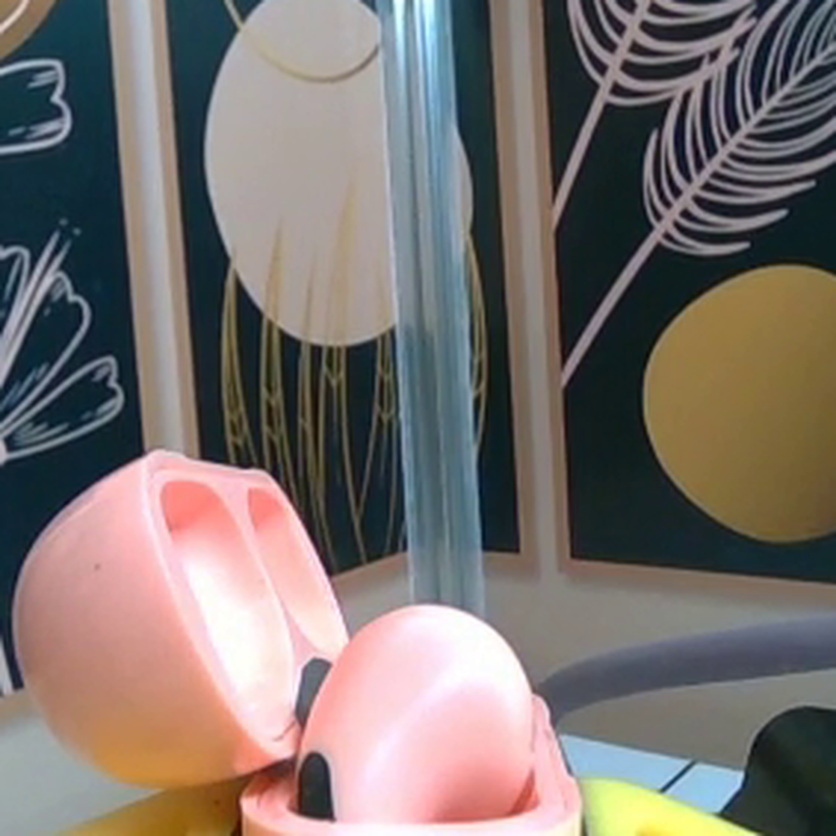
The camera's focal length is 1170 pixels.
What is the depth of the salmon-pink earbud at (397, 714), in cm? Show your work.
True size ≈ 1.4 cm
Opposite edges: (308, 714), (533, 714)
Apparent size = 533 − 308 = 225 px
Depth = focal length × true size / apparent size = 1170 × 1.4 / 225 = 7.3 cm
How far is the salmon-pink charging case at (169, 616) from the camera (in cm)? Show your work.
True size ≈ 2.1 cm
Opposite edges: (103, 484), (247, 772)
Apparent size = √((247 − 103)² + (772 − 484)²) = 322 px
Depth = focal length × true size / apparent size = 1170 × 2.1 / 322 = 7.6 cm
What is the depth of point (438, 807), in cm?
7.3
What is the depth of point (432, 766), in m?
0.072
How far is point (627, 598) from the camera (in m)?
0.835
